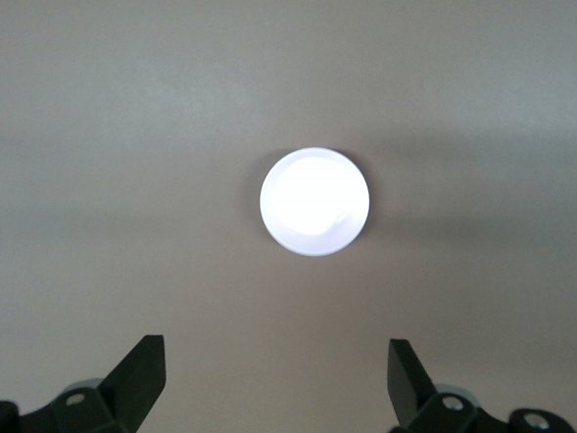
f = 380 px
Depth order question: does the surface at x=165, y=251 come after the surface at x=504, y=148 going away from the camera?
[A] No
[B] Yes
[B] Yes
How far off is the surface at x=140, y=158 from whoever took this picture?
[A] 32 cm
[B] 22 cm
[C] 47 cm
[C] 47 cm
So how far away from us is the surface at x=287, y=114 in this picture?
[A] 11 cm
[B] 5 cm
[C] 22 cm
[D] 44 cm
[D] 44 cm
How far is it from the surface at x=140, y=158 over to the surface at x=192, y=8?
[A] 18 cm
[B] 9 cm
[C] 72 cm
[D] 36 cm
[A] 18 cm
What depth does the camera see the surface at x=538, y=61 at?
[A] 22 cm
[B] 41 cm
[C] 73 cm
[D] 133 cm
[B] 41 cm
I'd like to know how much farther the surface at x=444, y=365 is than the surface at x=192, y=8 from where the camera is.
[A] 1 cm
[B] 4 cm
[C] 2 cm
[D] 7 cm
[D] 7 cm
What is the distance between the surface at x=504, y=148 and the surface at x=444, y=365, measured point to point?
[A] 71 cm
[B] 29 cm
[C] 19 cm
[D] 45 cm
[B] 29 cm
